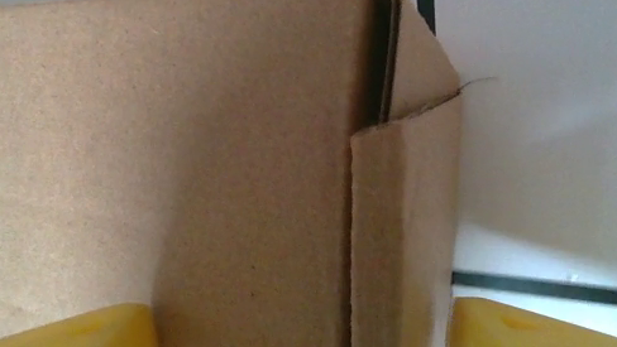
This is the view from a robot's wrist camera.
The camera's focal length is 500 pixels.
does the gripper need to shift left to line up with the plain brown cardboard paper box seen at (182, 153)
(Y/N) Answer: Y
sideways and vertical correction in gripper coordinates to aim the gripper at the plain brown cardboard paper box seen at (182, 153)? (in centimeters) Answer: 2.1cm to the left / 3.1cm up
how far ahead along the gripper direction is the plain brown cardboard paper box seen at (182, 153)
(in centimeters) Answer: ~1.1cm
